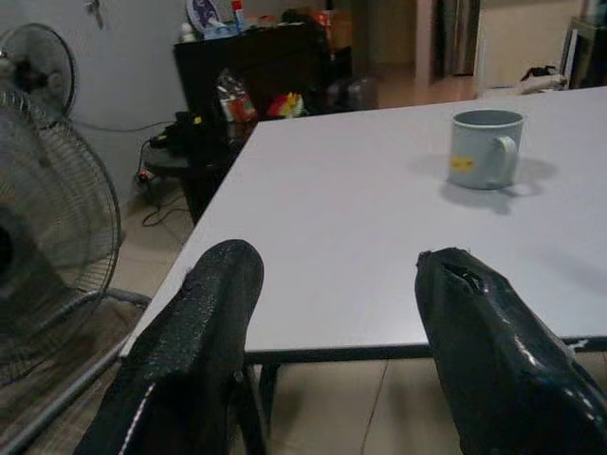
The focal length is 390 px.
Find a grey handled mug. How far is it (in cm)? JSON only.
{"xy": [486, 141], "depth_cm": 41.1}
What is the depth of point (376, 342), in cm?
28.6
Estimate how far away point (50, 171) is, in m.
0.614
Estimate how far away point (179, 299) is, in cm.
7.2
